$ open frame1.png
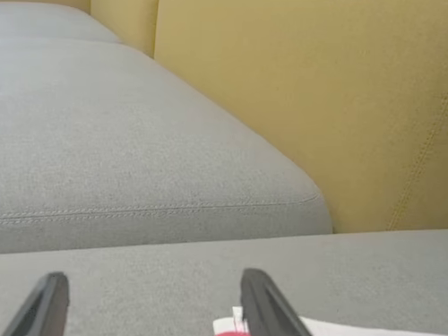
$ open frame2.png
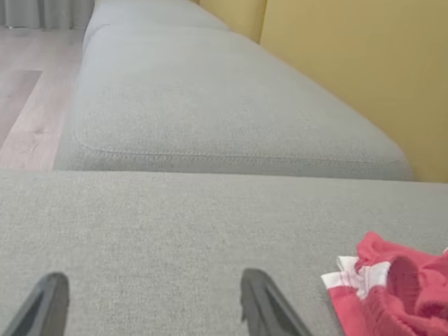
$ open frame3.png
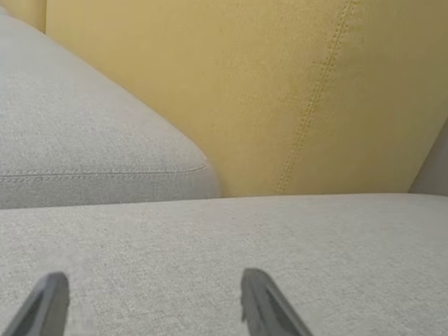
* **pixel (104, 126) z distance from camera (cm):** 54.1
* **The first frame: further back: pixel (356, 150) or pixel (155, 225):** pixel (356, 150)
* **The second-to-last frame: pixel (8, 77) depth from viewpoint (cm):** 212.9
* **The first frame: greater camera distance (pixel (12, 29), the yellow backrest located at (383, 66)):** pixel (12, 29)
